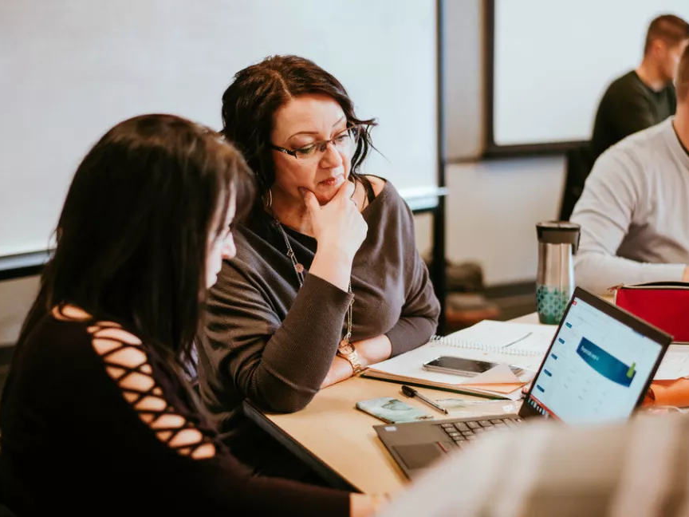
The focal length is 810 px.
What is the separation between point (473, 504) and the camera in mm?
510

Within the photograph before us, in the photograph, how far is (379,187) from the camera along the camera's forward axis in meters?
1.88

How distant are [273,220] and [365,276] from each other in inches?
9.3

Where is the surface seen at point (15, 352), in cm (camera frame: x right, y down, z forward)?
(-42, 12, 104)

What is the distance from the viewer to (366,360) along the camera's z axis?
5.43 feet

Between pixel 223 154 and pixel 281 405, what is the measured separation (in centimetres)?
51

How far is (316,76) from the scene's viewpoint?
66.1 inches

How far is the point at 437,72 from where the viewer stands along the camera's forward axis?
12.0 feet

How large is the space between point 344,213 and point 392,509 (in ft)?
3.64

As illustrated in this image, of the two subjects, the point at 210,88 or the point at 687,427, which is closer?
the point at 687,427

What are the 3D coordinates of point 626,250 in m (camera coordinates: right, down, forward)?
(0.83, -0.02, 2.39)

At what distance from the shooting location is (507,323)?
74.7 inches

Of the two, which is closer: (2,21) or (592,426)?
(592,426)

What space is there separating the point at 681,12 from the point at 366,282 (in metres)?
3.96

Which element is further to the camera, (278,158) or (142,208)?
(278,158)

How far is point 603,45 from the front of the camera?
457cm

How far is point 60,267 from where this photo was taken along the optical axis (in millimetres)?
1042

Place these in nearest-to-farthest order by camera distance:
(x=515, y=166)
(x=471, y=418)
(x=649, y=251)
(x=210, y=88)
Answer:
(x=471, y=418) < (x=649, y=251) < (x=210, y=88) < (x=515, y=166)

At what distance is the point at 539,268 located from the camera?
74.1 inches

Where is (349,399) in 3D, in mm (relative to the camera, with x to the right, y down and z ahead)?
(9, 253, 1467)

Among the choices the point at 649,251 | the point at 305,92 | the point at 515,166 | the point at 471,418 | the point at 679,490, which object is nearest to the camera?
the point at 679,490

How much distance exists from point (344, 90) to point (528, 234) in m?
3.12

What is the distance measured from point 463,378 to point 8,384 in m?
0.80
